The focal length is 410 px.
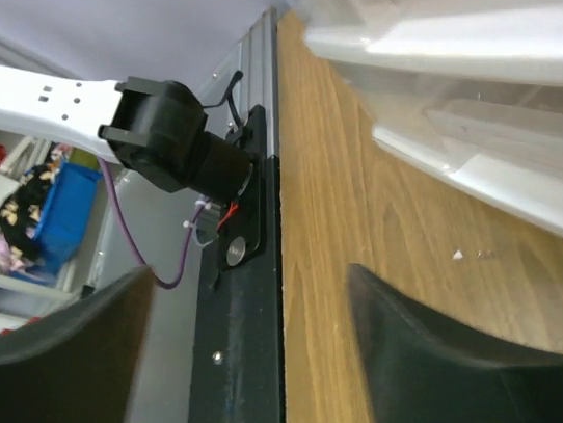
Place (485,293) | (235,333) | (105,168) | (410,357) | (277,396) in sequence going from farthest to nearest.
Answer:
(105,168), (235,333), (277,396), (485,293), (410,357)

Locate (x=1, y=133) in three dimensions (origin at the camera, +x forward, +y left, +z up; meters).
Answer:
(2.022, 1.436, 0.400)

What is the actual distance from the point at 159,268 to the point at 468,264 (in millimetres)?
429

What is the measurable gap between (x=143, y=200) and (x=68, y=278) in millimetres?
1288

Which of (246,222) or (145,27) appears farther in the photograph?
(145,27)

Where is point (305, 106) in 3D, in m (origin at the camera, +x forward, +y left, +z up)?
(0.417, -0.024, 0.106)

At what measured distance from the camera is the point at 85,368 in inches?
3.37

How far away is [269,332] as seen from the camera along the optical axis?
12.98 inches

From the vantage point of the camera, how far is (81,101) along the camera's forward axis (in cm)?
35.6

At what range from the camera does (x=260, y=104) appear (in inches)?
19.19

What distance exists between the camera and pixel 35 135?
1.233ft

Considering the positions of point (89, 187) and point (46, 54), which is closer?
point (46, 54)

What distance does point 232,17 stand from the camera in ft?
1.946

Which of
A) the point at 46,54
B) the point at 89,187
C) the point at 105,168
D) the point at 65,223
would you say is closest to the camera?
the point at 105,168

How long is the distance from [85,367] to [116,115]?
311 millimetres

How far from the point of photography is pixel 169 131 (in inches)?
14.09

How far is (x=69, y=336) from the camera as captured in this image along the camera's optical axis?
8.2 centimetres

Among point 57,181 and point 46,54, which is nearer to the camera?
point 46,54

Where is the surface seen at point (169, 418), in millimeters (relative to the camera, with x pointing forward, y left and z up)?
(393, 111, -205)

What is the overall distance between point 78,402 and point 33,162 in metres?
2.284

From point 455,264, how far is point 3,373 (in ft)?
0.725

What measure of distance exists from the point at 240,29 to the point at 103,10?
19.6cm

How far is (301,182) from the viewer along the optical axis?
0.374 meters
